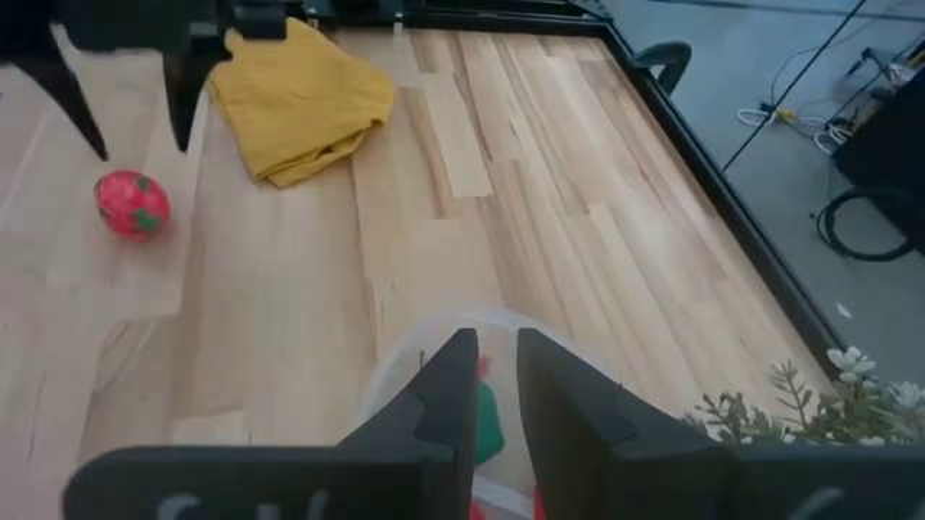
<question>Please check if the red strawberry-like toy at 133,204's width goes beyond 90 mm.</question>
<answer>no</answer>
